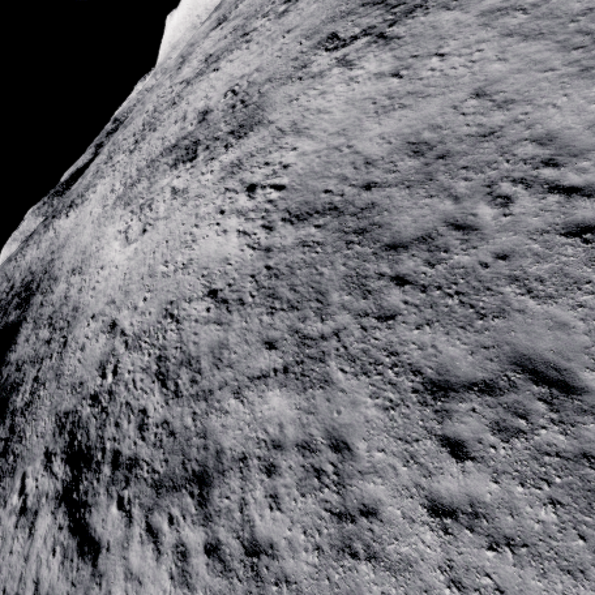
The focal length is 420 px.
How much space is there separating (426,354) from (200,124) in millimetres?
28685

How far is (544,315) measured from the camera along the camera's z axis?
799cm

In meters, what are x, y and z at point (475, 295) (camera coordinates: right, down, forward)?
(3.69, -0.07, 9.01)

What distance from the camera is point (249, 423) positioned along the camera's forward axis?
11046 millimetres

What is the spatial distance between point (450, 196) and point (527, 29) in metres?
6.31

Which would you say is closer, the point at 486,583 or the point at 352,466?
the point at 486,583

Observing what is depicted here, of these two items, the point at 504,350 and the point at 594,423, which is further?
the point at 504,350

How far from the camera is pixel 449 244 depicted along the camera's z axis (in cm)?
1010

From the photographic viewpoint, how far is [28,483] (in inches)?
673

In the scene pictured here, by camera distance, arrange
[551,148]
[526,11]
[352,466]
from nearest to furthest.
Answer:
1. [352,466]
2. [551,148]
3. [526,11]

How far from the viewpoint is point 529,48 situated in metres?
12.0

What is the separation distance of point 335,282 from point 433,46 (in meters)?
10.2

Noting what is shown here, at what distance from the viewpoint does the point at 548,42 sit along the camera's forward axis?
11.6 m

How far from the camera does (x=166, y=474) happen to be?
12020mm

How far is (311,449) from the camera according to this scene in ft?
31.1

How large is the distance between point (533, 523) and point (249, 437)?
20.7 feet

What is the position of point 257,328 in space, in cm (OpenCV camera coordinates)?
(-127, 92, 1292)

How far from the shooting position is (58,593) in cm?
1207

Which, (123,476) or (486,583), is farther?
(123,476)

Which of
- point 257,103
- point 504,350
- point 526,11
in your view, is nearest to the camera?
point 504,350

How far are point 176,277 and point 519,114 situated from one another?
14242 mm

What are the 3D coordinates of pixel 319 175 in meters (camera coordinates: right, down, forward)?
(0.76, -4.56, 15.38)

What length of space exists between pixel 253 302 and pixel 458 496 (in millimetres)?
8282
